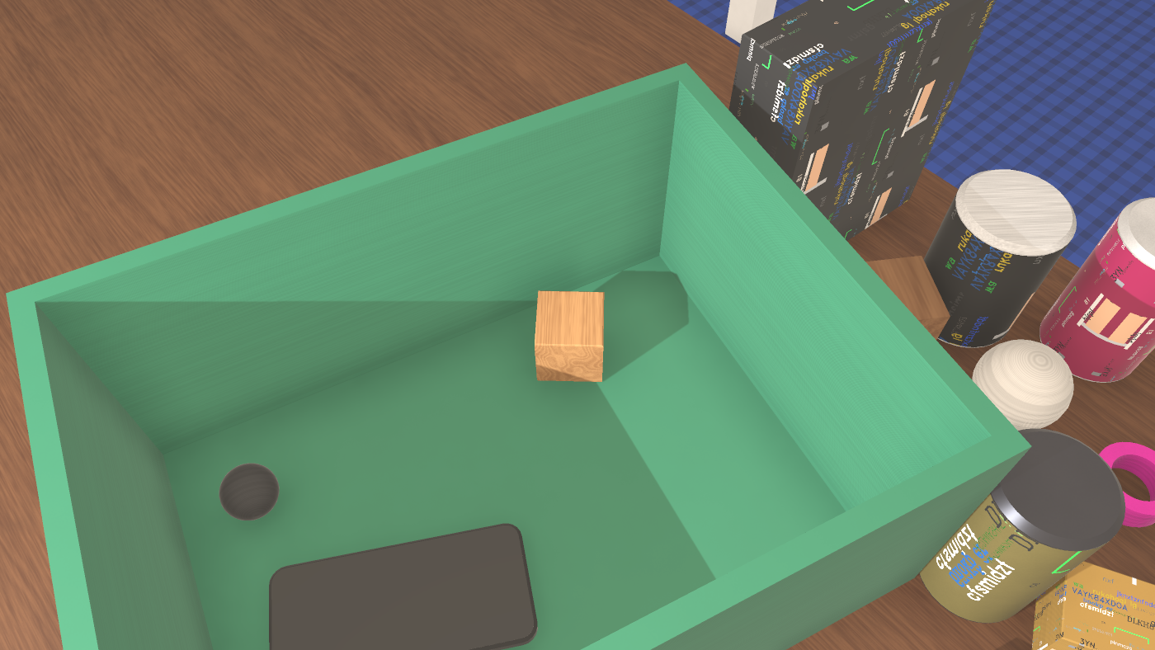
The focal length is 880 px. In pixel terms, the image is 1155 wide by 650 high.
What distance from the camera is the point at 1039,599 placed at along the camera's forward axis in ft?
1.699

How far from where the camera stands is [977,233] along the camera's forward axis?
55.0 cm

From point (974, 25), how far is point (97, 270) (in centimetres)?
54.2

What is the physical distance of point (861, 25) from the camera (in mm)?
526

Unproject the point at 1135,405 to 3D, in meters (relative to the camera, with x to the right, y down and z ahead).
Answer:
(0.381, 0.055, 0.601)

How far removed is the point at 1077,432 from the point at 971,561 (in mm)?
180

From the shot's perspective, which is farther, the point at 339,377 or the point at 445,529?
the point at 339,377

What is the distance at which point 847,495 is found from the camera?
543mm

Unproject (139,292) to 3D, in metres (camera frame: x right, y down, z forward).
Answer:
(-0.233, -0.017, 0.469)

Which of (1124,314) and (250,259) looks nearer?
(250,259)

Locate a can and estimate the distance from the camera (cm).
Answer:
(1028, 530), 42.4 cm

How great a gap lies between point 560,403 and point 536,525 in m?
0.088

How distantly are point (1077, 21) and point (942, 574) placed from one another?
2.194m

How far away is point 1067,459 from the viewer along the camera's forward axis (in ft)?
1.453

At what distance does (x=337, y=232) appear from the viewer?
1.648ft

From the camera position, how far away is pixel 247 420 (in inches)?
23.31

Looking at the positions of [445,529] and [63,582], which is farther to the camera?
[445,529]

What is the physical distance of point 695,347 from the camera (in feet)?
2.054
